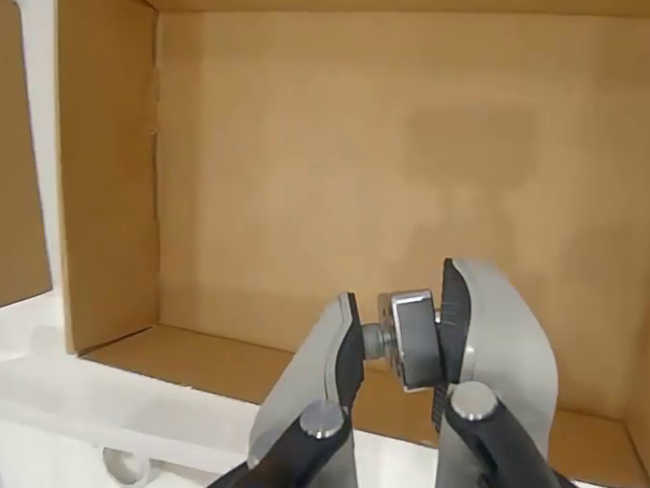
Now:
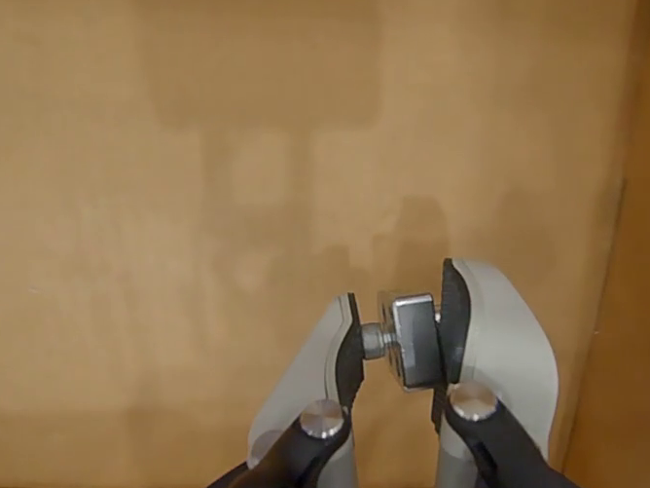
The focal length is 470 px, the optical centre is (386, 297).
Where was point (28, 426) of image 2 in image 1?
[277, 304]
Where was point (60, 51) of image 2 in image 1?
[351, 93]
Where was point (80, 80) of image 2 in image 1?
[357, 108]
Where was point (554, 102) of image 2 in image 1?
[634, 131]
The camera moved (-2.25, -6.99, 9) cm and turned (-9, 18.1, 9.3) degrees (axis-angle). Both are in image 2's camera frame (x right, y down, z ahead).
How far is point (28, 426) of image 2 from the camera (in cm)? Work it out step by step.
In image 1: (277, 304)
Lens distortion: too large to triangulate
Estimated depth ≈ 16.8 cm
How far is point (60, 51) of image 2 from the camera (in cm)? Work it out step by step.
In image 1: (351, 93)
Lens distortion: too large to triangulate
Estimated depth ≈ 12.7 cm
